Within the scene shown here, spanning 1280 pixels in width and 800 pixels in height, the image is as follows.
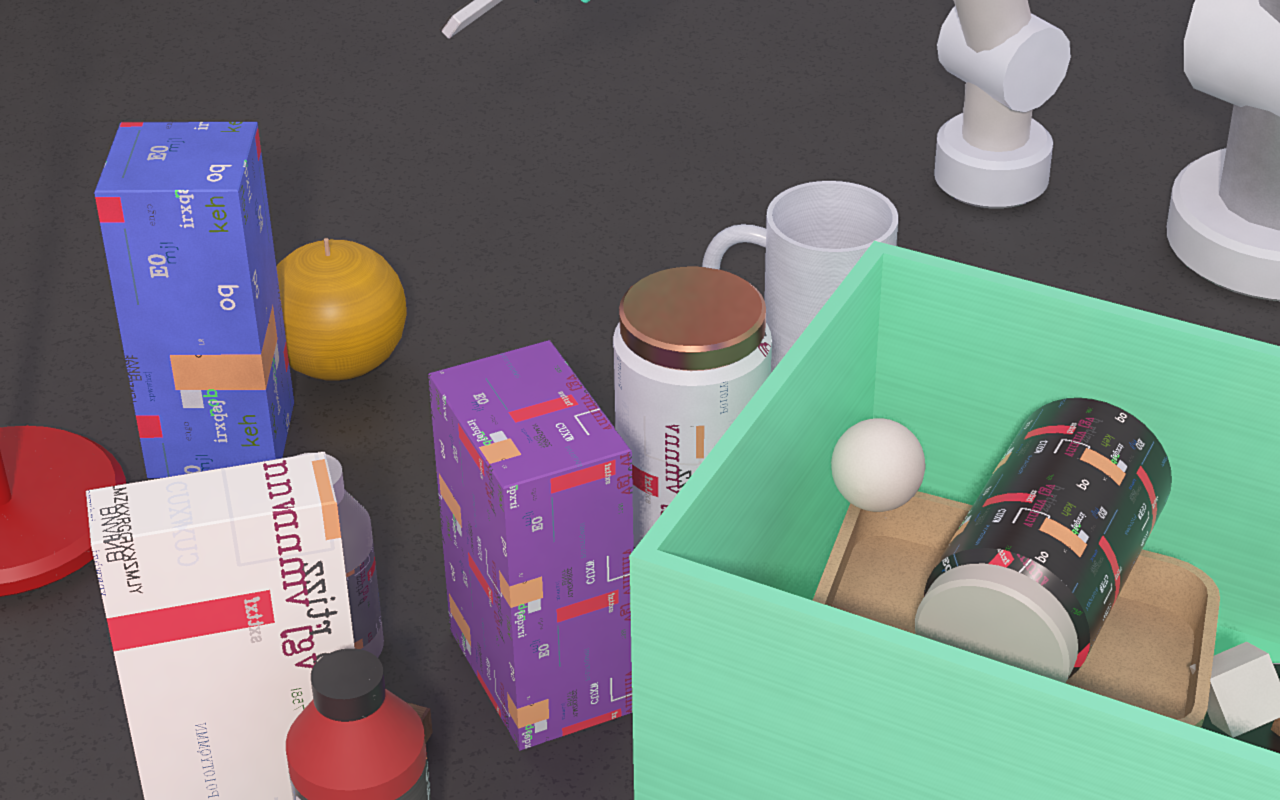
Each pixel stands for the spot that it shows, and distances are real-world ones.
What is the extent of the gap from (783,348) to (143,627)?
1.494ft

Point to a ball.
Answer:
(878, 465)

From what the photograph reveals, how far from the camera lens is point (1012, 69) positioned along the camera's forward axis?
137.9 cm

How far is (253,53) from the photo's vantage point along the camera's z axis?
1.619m

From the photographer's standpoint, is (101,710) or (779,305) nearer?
(101,710)

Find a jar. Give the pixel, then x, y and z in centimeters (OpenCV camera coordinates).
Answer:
[1050, 539], at (17.2, 5.8, 95.1)

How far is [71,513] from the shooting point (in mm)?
1188

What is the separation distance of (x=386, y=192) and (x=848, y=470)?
0.542m

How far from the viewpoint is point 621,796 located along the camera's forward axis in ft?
3.443

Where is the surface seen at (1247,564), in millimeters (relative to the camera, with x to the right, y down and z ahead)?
(295, 80, 1102)

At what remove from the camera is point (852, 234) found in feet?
4.259

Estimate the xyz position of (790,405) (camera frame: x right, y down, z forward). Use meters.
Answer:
(0.069, 0.003, 1.035)

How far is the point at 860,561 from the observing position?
1051 millimetres

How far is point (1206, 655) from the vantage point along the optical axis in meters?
0.980

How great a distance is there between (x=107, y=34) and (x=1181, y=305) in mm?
793

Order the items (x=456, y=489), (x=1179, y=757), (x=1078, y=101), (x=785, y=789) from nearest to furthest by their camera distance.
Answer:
1. (x=1179, y=757)
2. (x=785, y=789)
3. (x=456, y=489)
4. (x=1078, y=101)

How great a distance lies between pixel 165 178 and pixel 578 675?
32.6 cm

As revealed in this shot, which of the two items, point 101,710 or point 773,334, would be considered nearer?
point 101,710

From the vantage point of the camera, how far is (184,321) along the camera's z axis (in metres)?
1.174
